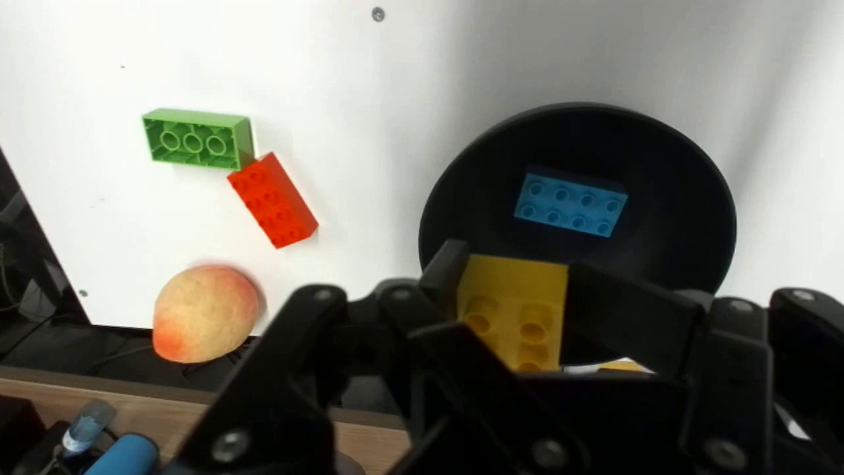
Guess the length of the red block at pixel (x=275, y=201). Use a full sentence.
The true length of the red block at pixel (x=275, y=201), not its pixel size, is 6.4 centimetres.

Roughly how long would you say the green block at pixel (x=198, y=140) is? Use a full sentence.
At its longest, the green block at pixel (x=198, y=140) measures roughly 7.1 centimetres.

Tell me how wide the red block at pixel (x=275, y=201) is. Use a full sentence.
The real-world width of the red block at pixel (x=275, y=201) is close to 3.6 centimetres.

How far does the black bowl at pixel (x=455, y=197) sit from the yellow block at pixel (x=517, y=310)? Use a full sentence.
The yellow block at pixel (x=517, y=310) and the black bowl sit about 16.7 centimetres from each other.

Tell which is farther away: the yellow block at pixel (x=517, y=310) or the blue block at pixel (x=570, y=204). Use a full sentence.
Checking the yellow block at pixel (x=517, y=310) against the blue block at pixel (x=570, y=204), the farther from the camera turns out to be the blue block.

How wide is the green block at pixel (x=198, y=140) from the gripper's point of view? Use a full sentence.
Measured across, the green block at pixel (x=198, y=140) comes to 3.7 centimetres.

